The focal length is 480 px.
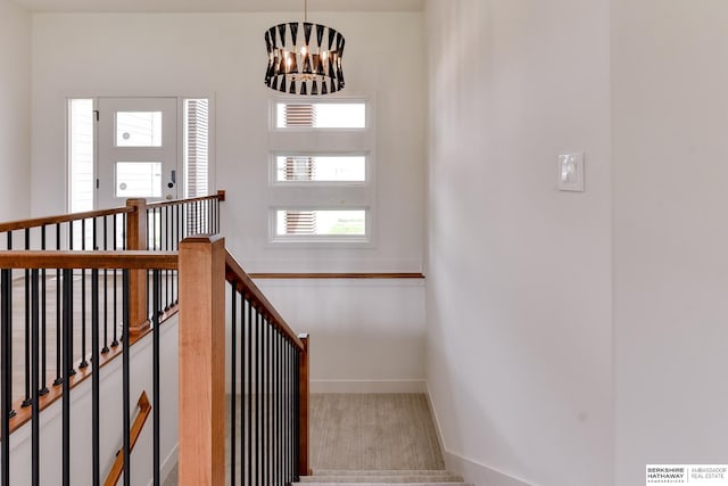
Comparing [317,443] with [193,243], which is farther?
[317,443]

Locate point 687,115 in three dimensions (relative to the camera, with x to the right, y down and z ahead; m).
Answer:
(0.81, -0.32, 1.21)

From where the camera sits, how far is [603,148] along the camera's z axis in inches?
49.9

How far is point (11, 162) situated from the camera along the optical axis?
5.00 metres

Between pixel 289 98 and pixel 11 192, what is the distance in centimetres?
305

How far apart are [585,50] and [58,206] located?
558 cm

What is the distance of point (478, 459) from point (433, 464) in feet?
4.22

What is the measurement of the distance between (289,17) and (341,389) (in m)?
4.06

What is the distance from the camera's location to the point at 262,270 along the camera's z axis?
5.26m

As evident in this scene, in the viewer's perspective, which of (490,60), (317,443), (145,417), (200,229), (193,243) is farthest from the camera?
(200,229)

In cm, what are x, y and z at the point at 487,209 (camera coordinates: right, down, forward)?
(62, -17, 243)

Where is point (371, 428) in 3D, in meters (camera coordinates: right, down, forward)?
(0.07, 1.68, 4.38)

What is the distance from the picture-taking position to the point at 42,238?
8.10ft

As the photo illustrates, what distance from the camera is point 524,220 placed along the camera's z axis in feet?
6.18

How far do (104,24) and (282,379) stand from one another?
4.68 metres

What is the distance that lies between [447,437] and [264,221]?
2.91 metres

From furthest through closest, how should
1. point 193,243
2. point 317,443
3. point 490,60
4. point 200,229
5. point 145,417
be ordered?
point 200,229 → point 317,443 → point 145,417 → point 490,60 → point 193,243

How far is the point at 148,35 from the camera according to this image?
5203 millimetres

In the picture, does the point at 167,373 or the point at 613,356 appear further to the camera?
the point at 167,373

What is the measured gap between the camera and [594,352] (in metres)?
1.34

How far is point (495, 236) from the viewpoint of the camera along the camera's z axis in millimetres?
2291

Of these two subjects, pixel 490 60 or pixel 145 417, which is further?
pixel 145 417

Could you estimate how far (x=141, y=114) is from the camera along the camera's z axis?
5242 mm
